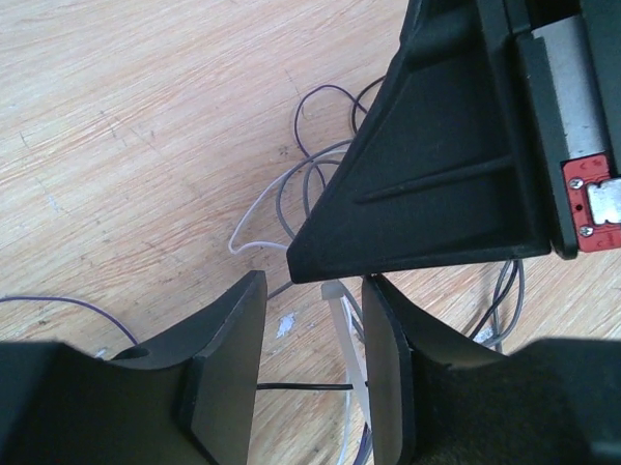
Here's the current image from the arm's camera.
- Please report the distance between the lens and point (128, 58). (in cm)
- About 35.1 cm.
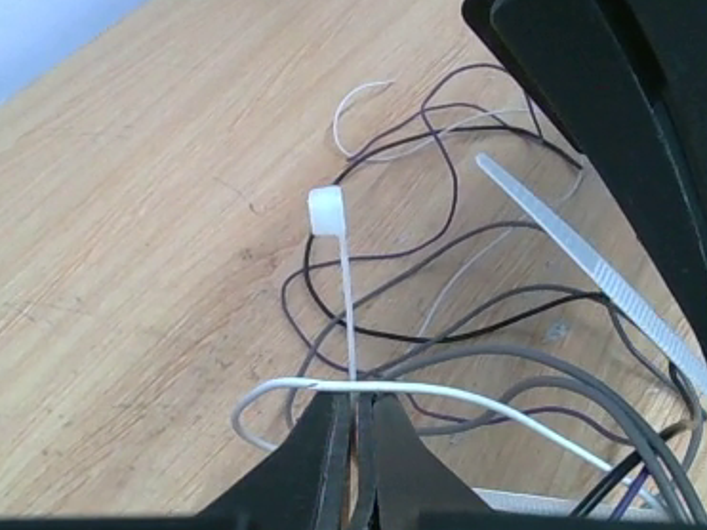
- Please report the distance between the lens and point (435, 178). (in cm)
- About 45.1 cm.
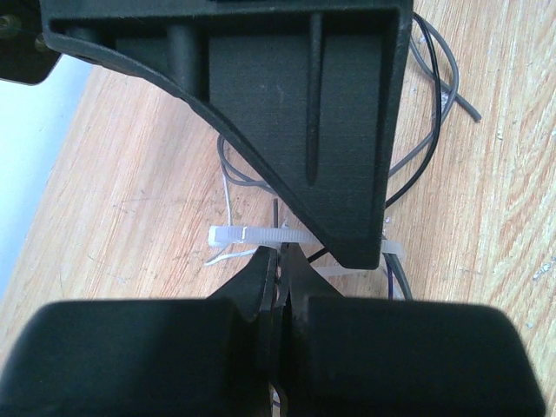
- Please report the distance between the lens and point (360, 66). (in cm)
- About 9.4 cm.
